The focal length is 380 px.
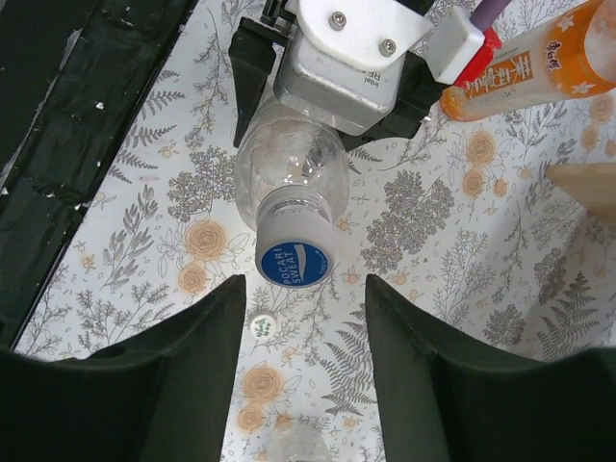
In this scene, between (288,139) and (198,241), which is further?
(198,241)

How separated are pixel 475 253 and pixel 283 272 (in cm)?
38.1

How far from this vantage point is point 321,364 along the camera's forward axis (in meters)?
0.43

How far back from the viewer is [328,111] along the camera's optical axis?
0.14m

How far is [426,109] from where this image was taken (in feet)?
0.47

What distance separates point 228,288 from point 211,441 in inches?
1.83

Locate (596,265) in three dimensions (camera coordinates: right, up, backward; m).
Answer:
(0.391, -0.041, -0.507)

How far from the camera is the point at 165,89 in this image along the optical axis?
0.35m

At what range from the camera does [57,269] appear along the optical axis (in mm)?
351

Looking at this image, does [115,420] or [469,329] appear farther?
[469,329]

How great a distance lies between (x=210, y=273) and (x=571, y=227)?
0.46m

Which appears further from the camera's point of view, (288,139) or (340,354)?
(340,354)

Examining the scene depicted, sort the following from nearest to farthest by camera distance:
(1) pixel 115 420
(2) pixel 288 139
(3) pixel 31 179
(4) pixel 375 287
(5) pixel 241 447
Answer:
(1) pixel 115 420, (4) pixel 375 287, (2) pixel 288 139, (3) pixel 31 179, (5) pixel 241 447

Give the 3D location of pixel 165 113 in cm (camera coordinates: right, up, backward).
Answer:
(-13.5, 11.5, -35.3)

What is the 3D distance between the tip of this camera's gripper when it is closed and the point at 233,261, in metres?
0.25

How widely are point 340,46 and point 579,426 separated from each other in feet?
0.41

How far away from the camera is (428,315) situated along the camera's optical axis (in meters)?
0.10

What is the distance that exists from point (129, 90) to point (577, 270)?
57.8 cm

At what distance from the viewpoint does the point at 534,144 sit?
1.496 feet

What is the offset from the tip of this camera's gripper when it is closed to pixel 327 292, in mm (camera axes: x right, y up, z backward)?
(23, -44, -270)

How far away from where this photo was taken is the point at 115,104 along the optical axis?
34.6cm

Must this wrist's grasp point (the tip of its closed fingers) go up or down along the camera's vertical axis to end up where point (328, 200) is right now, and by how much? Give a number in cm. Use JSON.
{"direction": "up", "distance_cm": 3.5}

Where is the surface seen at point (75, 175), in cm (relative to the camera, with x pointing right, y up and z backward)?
(-21.5, 5.5, -34.6)

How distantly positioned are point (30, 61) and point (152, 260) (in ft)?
0.66

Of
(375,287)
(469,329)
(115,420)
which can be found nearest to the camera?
(115,420)

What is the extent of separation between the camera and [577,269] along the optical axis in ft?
1.64

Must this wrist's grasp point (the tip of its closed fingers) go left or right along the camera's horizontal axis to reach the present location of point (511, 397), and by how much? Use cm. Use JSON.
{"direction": "right", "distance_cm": 2.7}
